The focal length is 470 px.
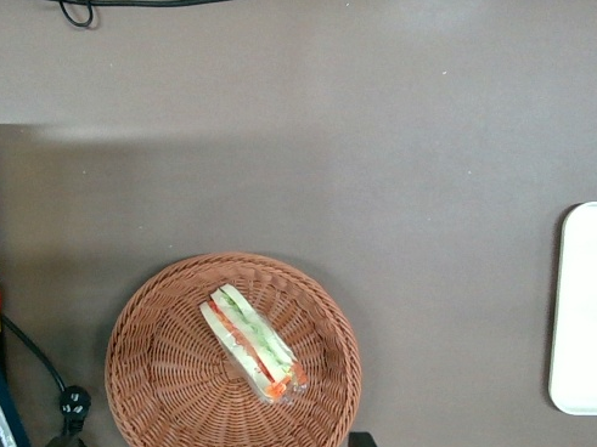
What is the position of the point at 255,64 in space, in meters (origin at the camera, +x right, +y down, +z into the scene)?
(-0.050, -0.185, 0.565)

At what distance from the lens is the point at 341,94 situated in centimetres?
56.9

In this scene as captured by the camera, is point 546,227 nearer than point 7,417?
No

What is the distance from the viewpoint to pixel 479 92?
57.3 centimetres

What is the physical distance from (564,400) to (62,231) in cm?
65.7

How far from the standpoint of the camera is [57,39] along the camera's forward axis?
558mm

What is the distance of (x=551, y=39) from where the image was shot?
0.57 meters

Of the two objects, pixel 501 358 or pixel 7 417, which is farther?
pixel 501 358

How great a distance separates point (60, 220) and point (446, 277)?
478mm

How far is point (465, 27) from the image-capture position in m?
0.57

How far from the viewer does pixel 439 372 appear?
1.919ft

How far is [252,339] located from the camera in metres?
0.48

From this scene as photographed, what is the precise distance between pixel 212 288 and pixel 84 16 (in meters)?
0.35

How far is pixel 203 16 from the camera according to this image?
56.2cm

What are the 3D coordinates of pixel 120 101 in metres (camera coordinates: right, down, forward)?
(-0.211, -0.145, 0.563)

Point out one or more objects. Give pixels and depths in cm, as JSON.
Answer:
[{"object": "sandwich", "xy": [253, 343], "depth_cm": 48.1}, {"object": "basket", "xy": [168, 426], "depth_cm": 55.8}]

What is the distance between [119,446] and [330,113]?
49.4cm
